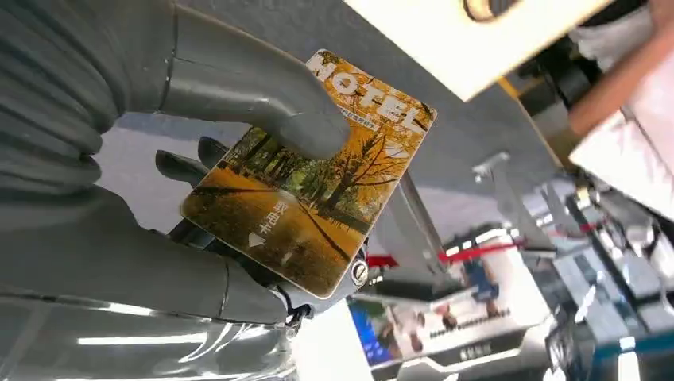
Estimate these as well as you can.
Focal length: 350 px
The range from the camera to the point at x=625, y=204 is 169.7cm.
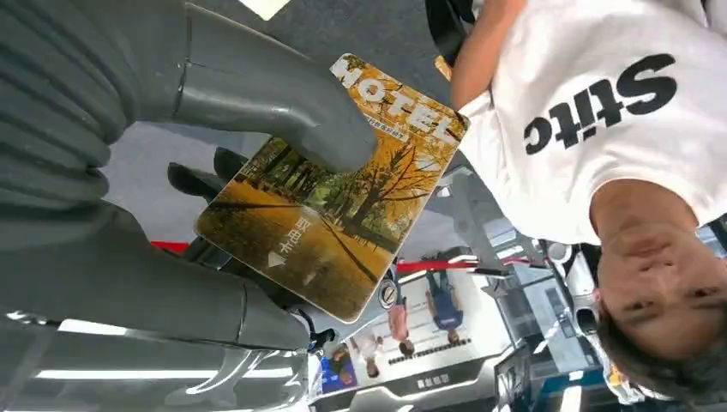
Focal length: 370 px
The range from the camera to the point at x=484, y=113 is 74.9cm.
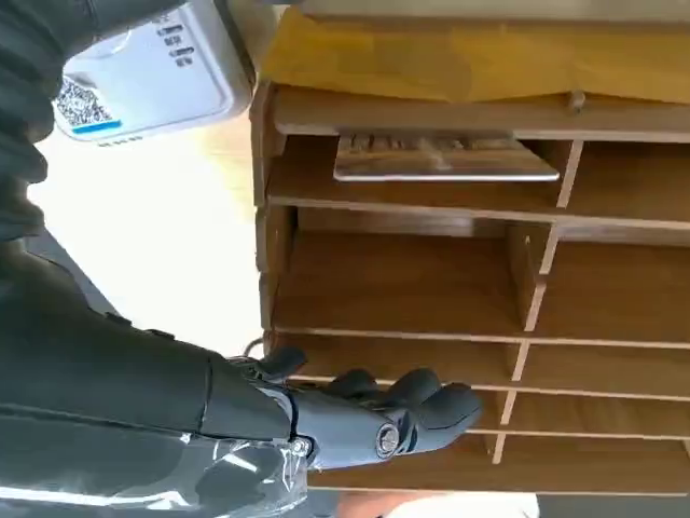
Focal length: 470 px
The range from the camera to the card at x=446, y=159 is 12.4cm.
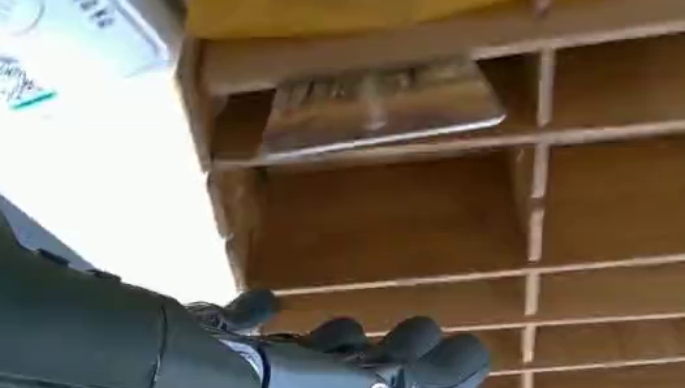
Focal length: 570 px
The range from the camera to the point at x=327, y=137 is 12.9cm.
